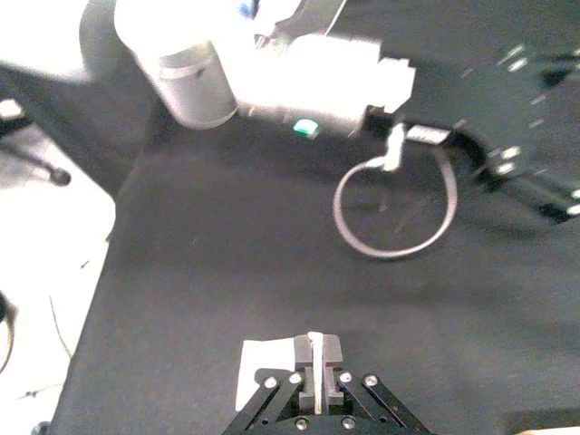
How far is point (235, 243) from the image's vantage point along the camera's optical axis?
304mm

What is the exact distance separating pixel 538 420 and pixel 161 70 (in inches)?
12.38

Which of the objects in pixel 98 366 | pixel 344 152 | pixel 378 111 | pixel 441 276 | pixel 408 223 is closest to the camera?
pixel 378 111

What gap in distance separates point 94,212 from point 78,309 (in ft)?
1.264

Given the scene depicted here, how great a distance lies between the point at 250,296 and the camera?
0.274 m

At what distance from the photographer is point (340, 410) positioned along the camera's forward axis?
0.146 meters

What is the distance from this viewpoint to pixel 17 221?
132.7 centimetres

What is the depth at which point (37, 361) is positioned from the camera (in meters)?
1.006

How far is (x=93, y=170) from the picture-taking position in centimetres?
102.5

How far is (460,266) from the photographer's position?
28.2 cm

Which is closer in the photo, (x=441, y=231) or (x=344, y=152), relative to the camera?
(x=441, y=231)

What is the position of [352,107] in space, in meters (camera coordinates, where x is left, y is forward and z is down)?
(-0.038, 0.212, -0.066)

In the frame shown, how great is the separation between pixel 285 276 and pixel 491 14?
50.1cm

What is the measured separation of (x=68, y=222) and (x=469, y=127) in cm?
144.1

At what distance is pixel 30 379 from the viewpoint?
97.5cm

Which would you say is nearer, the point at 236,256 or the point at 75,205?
the point at 236,256

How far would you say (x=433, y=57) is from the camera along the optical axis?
46.1 centimetres

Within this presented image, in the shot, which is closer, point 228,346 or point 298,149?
point 228,346

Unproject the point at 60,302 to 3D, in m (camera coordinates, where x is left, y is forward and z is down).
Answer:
(0.728, 1.123, 0.267)

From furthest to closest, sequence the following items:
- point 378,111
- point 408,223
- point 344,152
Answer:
point 344,152, point 408,223, point 378,111

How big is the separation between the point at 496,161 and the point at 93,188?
1487mm

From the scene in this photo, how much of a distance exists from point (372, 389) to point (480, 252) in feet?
0.634

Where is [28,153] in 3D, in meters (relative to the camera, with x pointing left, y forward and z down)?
(1.067, 1.446, -0.265)
